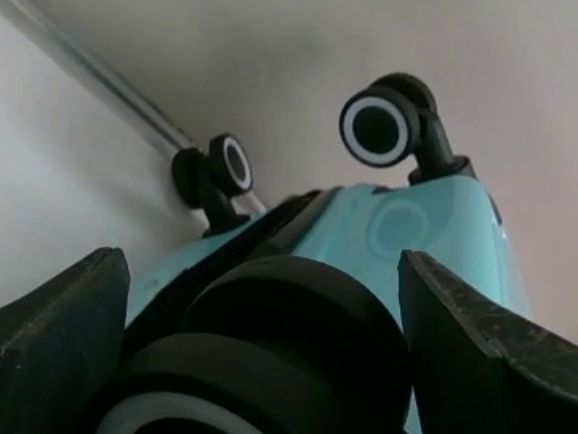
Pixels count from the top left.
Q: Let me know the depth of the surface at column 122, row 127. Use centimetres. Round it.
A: Approximately 50 cm.
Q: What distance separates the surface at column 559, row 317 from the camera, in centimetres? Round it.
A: Approximately 80 cm.
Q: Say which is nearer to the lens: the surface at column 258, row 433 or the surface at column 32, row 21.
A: The surface at column 258, row 433.
